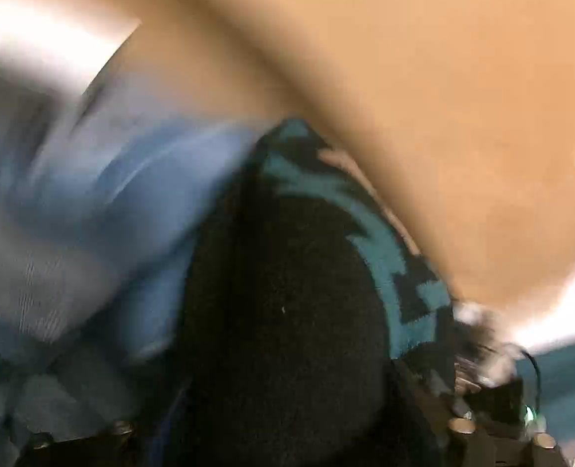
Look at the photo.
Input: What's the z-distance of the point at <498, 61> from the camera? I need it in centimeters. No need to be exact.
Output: About 15 cm.
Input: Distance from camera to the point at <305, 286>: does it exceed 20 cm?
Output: No.
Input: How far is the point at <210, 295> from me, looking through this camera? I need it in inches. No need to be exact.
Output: About 4 in.
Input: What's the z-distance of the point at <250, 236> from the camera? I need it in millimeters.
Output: About 127 mm.
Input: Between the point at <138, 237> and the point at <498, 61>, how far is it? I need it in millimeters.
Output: About 249 mm.
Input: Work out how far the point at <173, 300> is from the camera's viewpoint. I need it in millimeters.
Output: About 119 mm.
